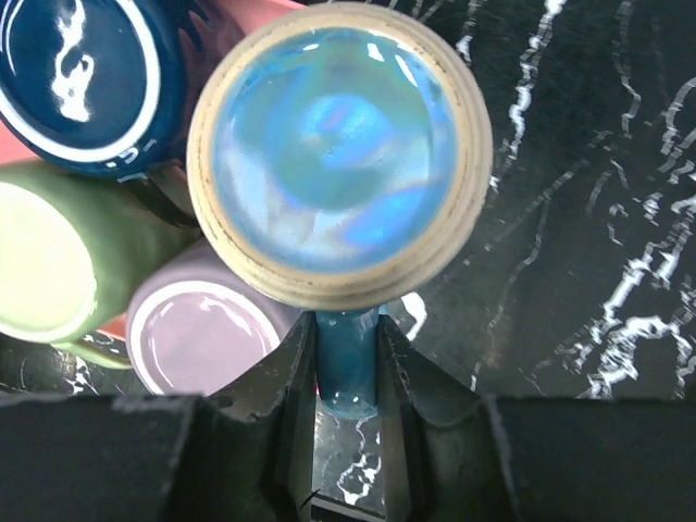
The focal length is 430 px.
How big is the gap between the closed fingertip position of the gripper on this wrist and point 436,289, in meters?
0.123

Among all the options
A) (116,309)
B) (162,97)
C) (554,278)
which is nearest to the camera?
(162,97)

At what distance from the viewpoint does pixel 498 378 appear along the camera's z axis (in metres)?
0.276

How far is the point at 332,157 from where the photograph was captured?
107 millimetres

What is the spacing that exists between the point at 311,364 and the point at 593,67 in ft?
0.686

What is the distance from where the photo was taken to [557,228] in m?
0.242

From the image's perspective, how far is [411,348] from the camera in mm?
107

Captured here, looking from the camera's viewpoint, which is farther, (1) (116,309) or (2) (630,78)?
(2) (630,78)

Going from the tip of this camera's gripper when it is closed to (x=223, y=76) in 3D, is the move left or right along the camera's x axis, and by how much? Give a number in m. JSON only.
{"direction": "left", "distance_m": 0.031}

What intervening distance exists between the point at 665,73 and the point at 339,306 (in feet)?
0.713

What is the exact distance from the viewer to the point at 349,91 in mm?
105

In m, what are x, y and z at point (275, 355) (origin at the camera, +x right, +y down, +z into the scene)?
(-0.019, 0.022, 0.103)

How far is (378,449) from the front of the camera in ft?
0.996

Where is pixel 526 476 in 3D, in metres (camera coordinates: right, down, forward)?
(0.013, 0.016, 0.031)

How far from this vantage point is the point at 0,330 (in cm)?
19.0

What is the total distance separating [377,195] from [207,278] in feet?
0.321

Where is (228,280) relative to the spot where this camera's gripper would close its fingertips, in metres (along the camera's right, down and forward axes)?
(-0.049, -0.013, 0.025)

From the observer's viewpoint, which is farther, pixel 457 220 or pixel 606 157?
pixel 606 157

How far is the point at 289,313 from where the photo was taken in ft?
0.595

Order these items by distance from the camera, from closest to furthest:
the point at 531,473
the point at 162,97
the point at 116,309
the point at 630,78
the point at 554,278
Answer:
the point at 531,473 → the point at 162,97 → the point at 116,309 → the point at 630,78 → the point at 554,278

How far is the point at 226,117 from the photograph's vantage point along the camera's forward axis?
109 mm

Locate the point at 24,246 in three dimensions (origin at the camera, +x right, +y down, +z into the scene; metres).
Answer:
(-0.137, -0.008, 0.176)

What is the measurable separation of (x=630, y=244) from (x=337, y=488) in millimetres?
260

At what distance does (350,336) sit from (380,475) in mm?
228

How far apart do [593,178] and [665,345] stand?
0.117 meters

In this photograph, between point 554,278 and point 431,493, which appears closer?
point 431,493

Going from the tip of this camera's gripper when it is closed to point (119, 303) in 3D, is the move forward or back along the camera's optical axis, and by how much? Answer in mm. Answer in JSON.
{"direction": "forward", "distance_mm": 42}
